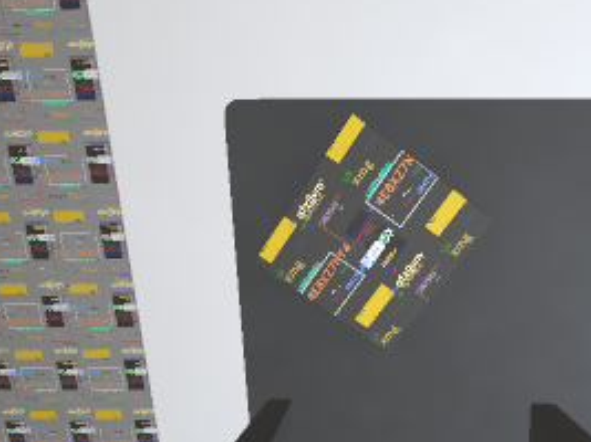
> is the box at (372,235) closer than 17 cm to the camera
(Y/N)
N
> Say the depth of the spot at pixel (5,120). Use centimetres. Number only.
132.5
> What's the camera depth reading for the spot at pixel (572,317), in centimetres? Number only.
37.2
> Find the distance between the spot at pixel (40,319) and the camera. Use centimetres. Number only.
140.8
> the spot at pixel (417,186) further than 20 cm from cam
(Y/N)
Y
